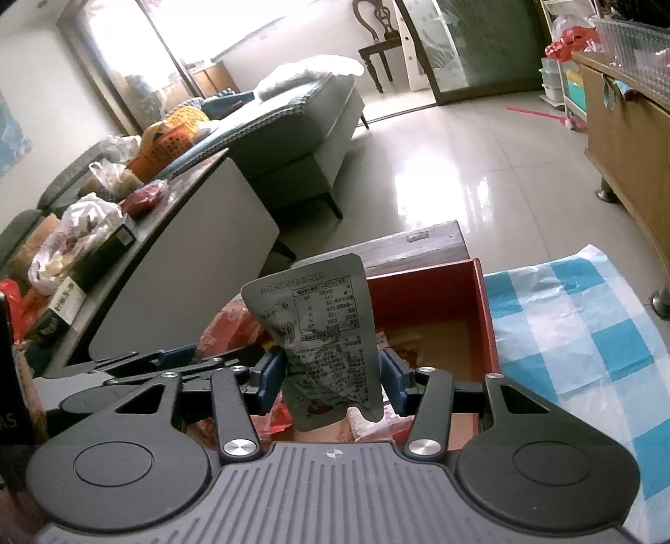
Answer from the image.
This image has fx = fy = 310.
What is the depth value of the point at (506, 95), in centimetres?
125

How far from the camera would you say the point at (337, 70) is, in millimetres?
1054

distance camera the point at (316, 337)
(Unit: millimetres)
134

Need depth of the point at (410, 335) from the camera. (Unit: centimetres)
31

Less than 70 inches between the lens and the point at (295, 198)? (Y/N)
Y.

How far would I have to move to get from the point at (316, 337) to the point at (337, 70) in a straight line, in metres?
1.27

